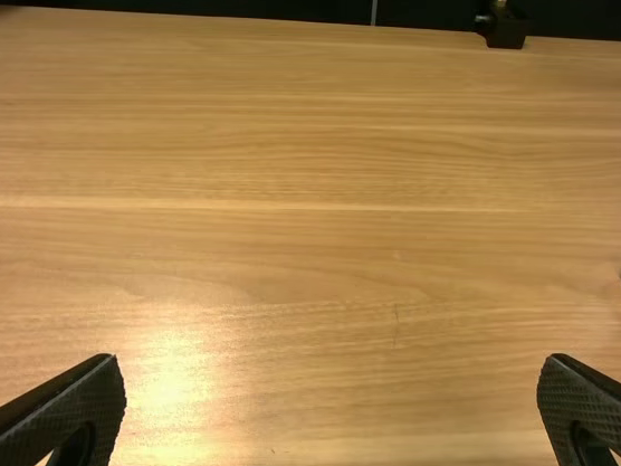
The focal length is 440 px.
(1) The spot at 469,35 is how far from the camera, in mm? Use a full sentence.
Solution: The camera sees the spot at 469,35 at a depth of 560 mm.
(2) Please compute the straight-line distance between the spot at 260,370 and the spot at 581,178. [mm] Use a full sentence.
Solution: The actual distance between the spot at 260,370 and the spot at 581,178 is close to 305 mm.
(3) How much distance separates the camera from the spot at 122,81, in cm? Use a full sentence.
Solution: The distance between the lens and the spot at 122,81 is 42.1 cm.
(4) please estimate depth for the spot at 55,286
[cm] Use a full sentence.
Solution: The spot at 55,286 appears at a camera distance of 25.0 cm.
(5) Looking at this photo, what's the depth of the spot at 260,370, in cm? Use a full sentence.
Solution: Measured from the camera, the spot at 260,370 is 22.1 cm away.
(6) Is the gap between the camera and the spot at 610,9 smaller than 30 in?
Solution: yes
